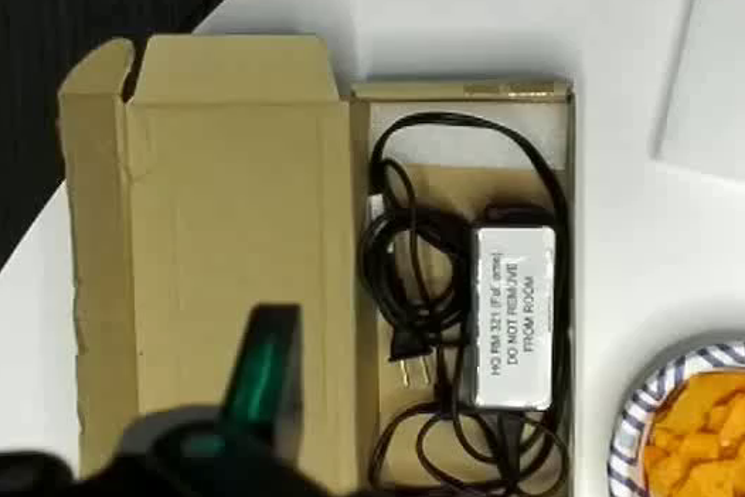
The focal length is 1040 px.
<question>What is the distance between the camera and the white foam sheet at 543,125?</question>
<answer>About 58.1 centimeters.</answer>
